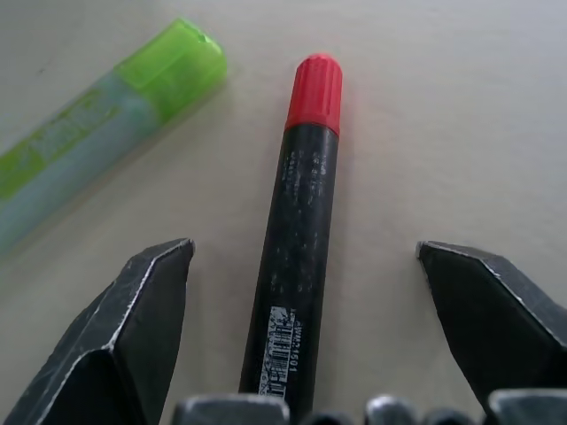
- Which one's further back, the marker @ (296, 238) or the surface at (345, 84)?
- the surface at (345, 84)
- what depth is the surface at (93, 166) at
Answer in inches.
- 4.8 in
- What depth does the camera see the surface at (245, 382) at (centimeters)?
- 8.1 cm
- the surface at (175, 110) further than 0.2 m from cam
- no
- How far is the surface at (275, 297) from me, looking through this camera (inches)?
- 3.4 in
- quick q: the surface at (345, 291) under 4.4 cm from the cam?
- no
